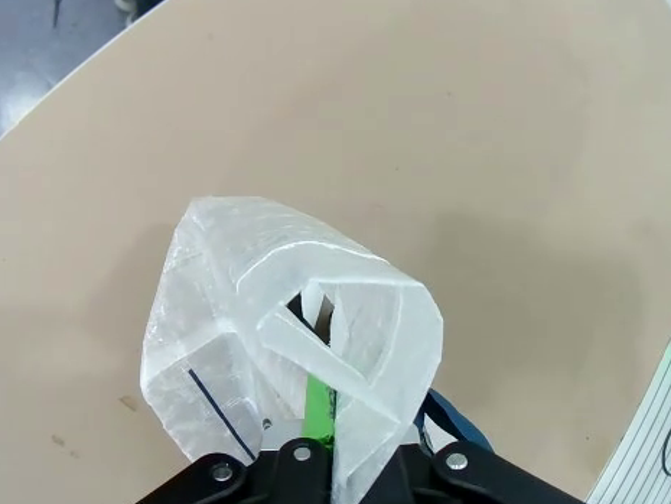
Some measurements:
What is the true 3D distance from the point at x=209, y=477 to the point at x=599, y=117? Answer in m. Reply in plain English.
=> The point at x=599, y=117 lies at a distance from the point at x=209, y=477 of about 0.532 m.
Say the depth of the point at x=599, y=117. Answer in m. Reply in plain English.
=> In this image, the depth of the point at x=599, y=117 is roughly 0.493 m.
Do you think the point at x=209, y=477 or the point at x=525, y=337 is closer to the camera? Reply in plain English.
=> Of the two, the point at x=209, y=477 and the point at x=525, y=337, the one nearest the camera is the point at x=209, y=477.
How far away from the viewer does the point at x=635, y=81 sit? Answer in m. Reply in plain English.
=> In camera coordinates, the point at x=635, y=81 has a depth of 0.526 m.
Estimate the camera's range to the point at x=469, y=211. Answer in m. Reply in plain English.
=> The point at x=469, y=211 has a depth from the camera of 0.422 m.
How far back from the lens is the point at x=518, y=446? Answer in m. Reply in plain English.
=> Along the camera's viewing axis, the point at x=518, y=446 is 0.420 m out.
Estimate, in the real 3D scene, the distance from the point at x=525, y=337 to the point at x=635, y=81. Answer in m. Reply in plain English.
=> Going straight from the point at x=525, y=337 to the point at x=635, y=81 covers 0.348 m.
